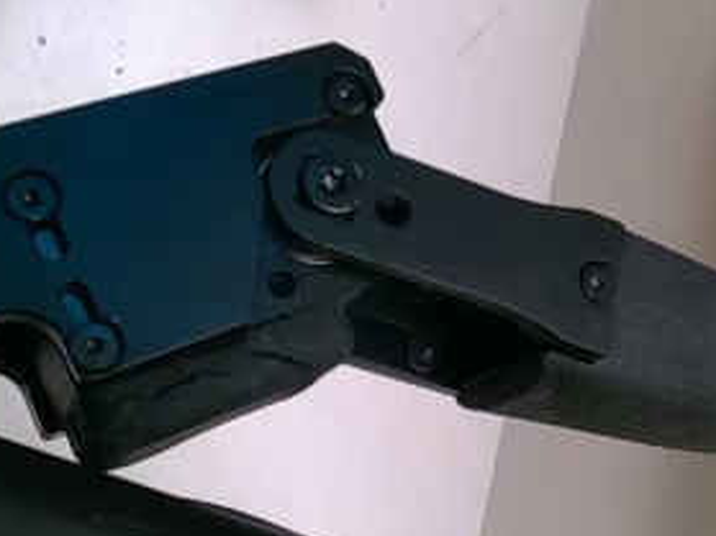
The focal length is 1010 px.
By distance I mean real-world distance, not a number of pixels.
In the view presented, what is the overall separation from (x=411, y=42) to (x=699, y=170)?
326 mm

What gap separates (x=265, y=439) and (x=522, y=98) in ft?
1.314

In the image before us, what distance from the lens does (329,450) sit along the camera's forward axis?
46.4 centimetres

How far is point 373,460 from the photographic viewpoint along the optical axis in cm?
50.7

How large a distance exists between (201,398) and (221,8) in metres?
0.319

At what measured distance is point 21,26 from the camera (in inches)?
11.55

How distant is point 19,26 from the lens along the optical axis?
0.959ft

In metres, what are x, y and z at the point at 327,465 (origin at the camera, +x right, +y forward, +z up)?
(-0.014, 0.462, -0.091)

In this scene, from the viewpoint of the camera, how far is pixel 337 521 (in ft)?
1.548

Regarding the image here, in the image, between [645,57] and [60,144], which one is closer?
[60,144]

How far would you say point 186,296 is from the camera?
8.3 centimetres

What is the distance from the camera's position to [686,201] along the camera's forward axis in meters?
0.760

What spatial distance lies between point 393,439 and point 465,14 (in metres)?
0.260

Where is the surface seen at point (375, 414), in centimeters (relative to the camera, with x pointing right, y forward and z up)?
(0.9, 50.6, -7.4)

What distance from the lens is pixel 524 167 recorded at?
745 mm

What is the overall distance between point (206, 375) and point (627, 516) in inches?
24.06

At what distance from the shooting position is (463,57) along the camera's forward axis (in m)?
0.617

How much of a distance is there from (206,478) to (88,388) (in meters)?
0.300

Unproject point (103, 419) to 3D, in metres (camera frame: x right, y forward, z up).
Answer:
(-0.020, 0.081, -0.012)
